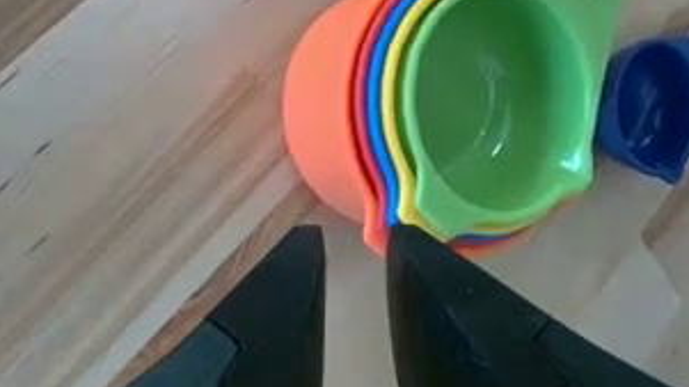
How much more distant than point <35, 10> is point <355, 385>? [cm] 6.3 cm
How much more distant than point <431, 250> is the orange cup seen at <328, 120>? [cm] 10.7 cm
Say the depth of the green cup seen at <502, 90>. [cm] 22.1 cm
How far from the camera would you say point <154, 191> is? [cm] 22.4 cm
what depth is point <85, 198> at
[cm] 21.4 cm
